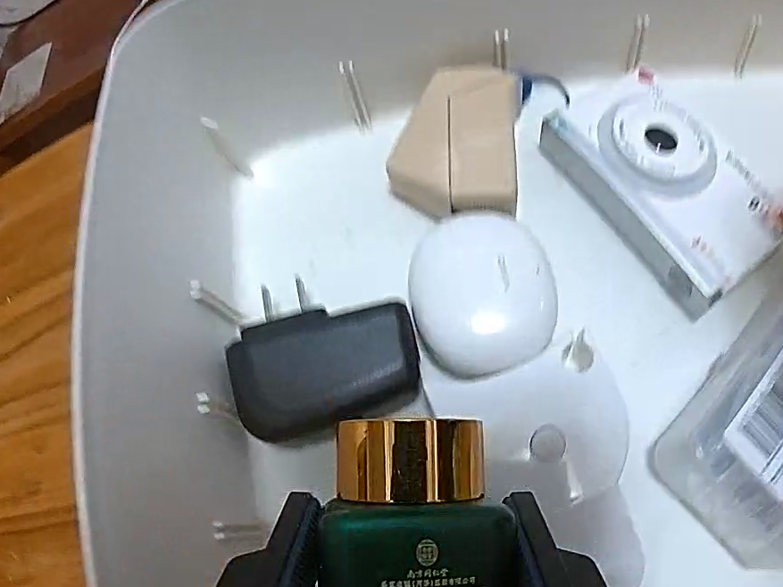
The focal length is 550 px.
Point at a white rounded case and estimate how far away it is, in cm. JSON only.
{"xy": [480, 299], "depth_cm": 16.0}
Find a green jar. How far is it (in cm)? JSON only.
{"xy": [412, 575], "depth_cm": 8.8}
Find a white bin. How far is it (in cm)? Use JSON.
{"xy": [156, 66], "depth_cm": 14.2}
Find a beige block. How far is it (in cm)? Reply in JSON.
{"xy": [459, 145], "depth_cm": 17.2}
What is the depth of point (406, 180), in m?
0.18
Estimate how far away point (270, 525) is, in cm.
17.1
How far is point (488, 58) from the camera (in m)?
0.18
